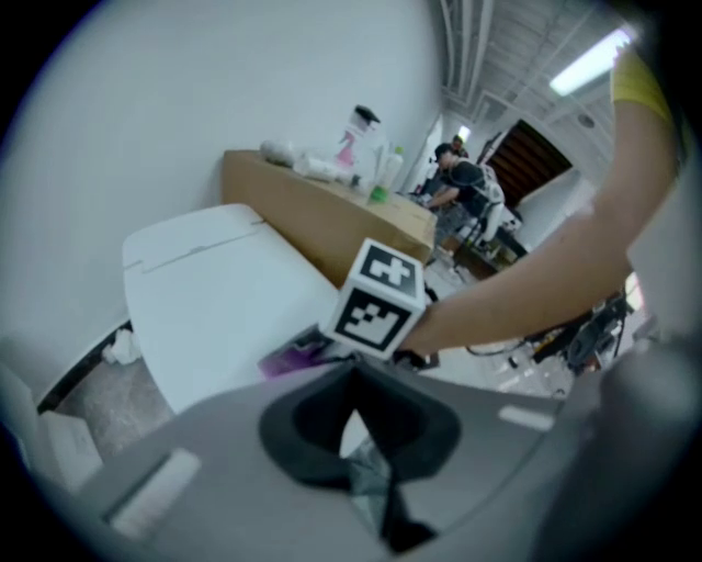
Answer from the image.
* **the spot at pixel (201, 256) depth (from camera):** 28.7 cm
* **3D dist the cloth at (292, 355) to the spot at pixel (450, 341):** 20.0 cm
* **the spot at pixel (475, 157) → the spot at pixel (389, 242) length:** 483.0 cm
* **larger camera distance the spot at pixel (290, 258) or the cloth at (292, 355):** the spot at pixel (290, 258)
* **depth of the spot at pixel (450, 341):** 13.8 cm
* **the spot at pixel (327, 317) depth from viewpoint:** 32.2 cm
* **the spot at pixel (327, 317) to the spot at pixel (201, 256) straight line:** 31.2 cm
